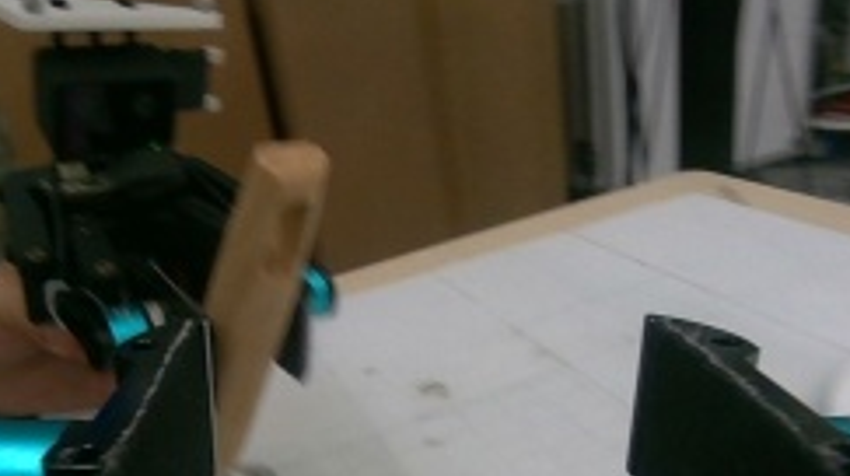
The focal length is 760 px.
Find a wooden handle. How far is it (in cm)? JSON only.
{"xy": [281, 194], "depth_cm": 14.9}
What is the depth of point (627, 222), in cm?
64.1
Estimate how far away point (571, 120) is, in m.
2.209
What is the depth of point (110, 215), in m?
0.248
